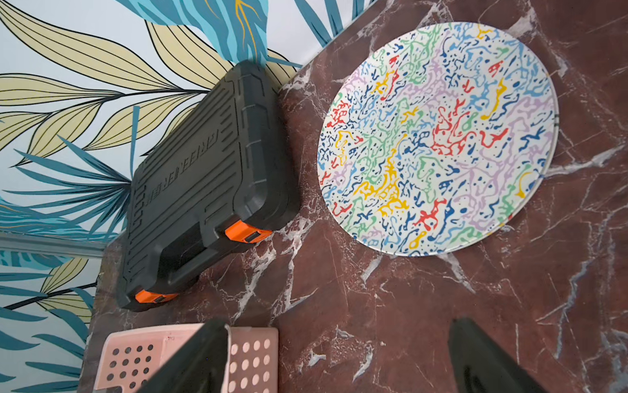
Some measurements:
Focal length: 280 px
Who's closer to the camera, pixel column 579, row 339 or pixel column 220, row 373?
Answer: pixel column 220, row 373
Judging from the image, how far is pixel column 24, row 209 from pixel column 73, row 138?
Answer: 266 mm
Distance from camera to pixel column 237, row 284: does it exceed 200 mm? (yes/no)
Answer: yes
